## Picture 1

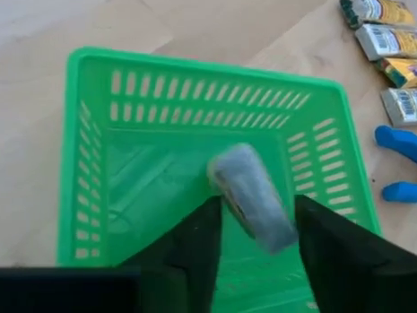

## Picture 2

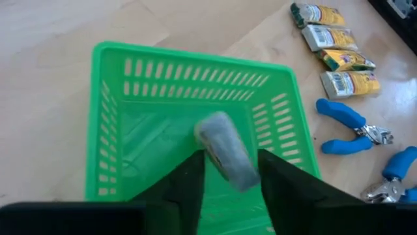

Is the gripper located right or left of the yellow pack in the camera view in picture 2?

left

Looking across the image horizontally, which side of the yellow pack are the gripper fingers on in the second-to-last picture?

left

